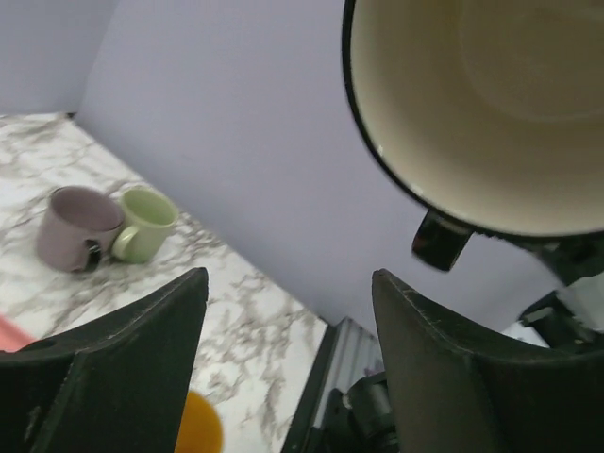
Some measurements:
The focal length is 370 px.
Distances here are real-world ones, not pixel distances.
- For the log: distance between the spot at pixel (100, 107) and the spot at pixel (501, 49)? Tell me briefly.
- Somewhere around 86.3 cm.
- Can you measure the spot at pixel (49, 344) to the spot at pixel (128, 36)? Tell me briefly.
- Estimated: 82.3 cm.
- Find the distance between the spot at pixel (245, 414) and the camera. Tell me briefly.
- Close to 49.4 cm.
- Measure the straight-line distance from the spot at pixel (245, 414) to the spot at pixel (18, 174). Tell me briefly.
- Approximately 50.6 cm.
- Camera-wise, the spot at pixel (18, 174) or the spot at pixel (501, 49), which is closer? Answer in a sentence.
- That's the spot at pixel (501, 49).
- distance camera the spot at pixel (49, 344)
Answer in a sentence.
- It's roughly 7.6 cm from the lens.
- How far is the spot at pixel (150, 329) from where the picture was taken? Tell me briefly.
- Looks like 9.5 cm.
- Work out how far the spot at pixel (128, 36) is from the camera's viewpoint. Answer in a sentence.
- Its depth is about 72.5 cm.
